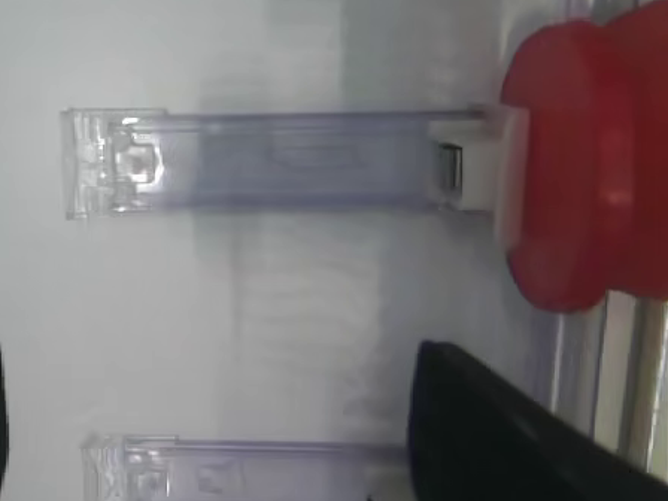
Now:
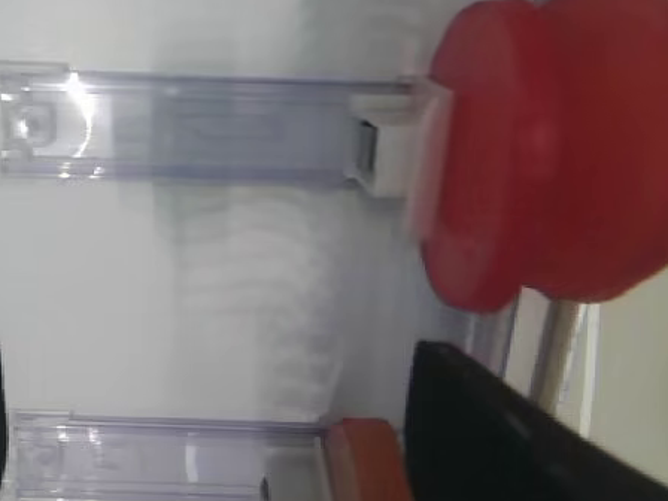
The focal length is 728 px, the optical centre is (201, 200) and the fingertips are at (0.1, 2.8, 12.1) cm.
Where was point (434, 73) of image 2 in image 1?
[504, 97]
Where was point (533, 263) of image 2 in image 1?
[622, 260]
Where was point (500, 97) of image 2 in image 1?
[579, 108]
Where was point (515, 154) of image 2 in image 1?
[596, 160]
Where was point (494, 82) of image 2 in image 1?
[569, 97]
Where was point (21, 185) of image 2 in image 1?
[127, 220]
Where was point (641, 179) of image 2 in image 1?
out of view
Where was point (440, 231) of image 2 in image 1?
[526, 240]
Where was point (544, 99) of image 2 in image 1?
[621, 106]
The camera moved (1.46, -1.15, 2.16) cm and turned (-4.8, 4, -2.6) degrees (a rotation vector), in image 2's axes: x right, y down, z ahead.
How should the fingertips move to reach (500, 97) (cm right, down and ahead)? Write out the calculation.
In image 1: (579, 108)
Lens distortion: small
Without the rotation = (579, 108) rotated by (4.8, -4, 2.6) degrees = (526, 65)
Parallax in y = 65 − 97 = -32 px
Pixels from centre = 65 − 200 = -135 px
Depth = (focal length × move down − pixels from centre × move ahead) ÷ parallax = (728 × (-1.15) − (-135) × 2.16) ÷ (-32) = (-837.2 − (-291.6)) ÷ (-32) = -545.6 ÷ (-32) = 17.1 cm
Right of the camera = (x − centre x) × depth ÷ focal length = (500 − 201) × 17.1 ÷ 728 = 7.0 cm
Down from the camera = (y − centre y) × depth ÷ focal length = (97 − 200) × 17.1 ÷ 728 = -2.4 cm
Offset = (right, down, depth) − fingertips = (7.0, -2.4, 17.1) − (0.1, 2.8, 12.1) = (6.9, -5.2, 5.0) cm
Is that point where the fingertips would close? no
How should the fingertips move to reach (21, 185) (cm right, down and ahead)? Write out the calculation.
In image 1: (127, 220)
Lens distortion: small
Without the rotation = (127, 220) rotated by (4.8, -4, 2.6) degrees = (76, 154)
Parallax in x = 76 − 21 = 55 px
Pixels from centre = 76 − 201 = -125 px
Depth = (focal length × move right − pixels from centre × move ahead) ÷ parallax = (728 × 1.46 − (-125) × 2.16) ÷ 55 = (1062.88 − (-270)) ÷ 55 = 1332.88 ÷ 55 = 24.2 cm
Right of the camera = (x − centre x) × depth ÷ focal length = (21 − 201) × 24.2 ÷ 728 = -6.0 cm
Down from the camera = (y − centre y) × depth ÷ focal length = (185 − 200) × 24.2 ÷ 728 = -0.5 cm
Offset = (right, down, depth) − fingertips = (-6.0, -0.5, 24.2) − (0.1, 2.8, 12.1) = (-6.1, -3.3, 12.1) cm
Is that point where the fingertips would close? no
